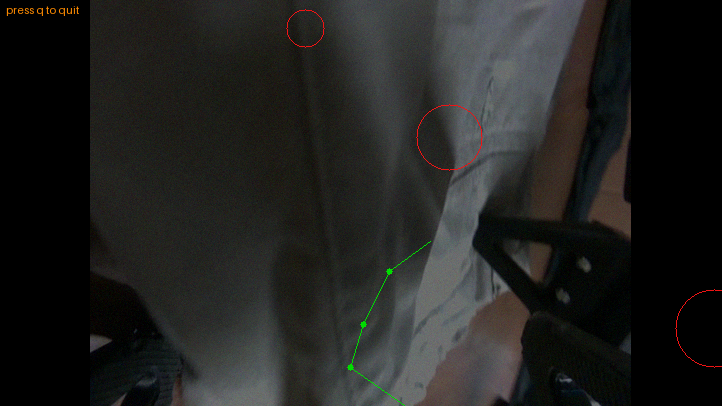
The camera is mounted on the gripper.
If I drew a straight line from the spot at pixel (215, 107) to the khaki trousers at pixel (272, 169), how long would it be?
2.4 cm.
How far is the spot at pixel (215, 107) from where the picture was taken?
8.5 cm.
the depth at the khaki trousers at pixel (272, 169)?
10.3 cm.
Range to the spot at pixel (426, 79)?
14.2 cm.
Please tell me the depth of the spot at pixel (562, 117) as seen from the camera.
38.6 cm.
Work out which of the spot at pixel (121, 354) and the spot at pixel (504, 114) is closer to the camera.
The spot at pixel (121, 354).
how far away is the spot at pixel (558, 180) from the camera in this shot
44.4 cm.
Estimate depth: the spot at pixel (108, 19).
6.6 cm.
